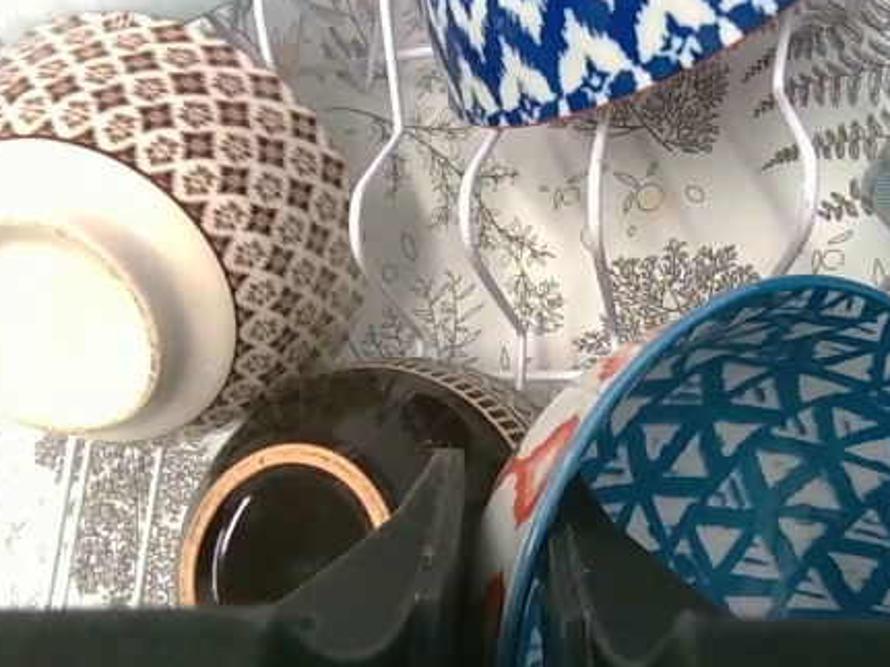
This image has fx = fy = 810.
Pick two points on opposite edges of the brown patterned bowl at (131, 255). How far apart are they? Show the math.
True size ≈ 10.5 cm
Edge pixels: (95, 15), (161, 435)
Apparent size = √((161 − 95)² + (435 − 15)²) = 425 px
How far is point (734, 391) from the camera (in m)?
0.167
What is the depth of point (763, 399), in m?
0.168
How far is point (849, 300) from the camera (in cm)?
14.2
